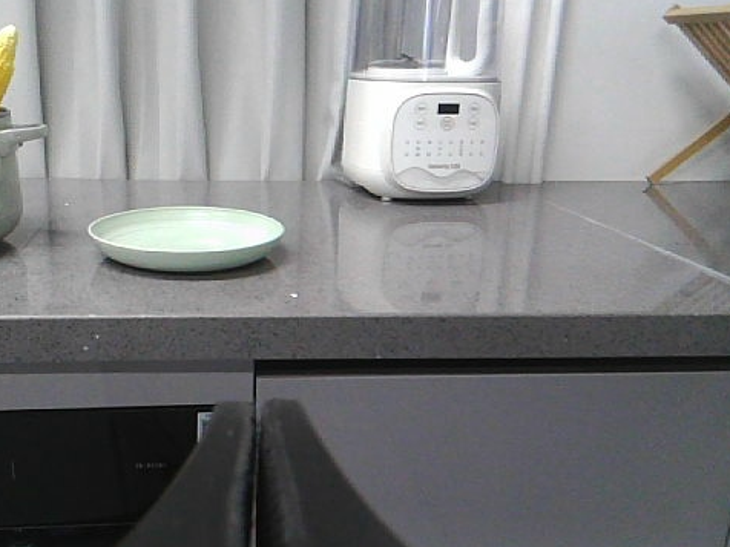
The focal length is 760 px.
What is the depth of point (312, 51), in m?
1.183
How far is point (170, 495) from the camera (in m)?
0.086
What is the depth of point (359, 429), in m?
0.644
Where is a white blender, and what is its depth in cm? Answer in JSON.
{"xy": [422, 88], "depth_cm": 99.9}
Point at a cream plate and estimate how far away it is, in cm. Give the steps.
Location: (163, 236)
Endpoints: (95, 239), (278, 239)
Span in the image = 278 − 95 = 183 px
Real span ≈ 18.4 cm
Distance = focal length × real span / span in the image = 760 × 18.4 / 183 = 76.4 cm
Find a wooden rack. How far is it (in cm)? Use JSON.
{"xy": [718, 29], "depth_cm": 108.9}
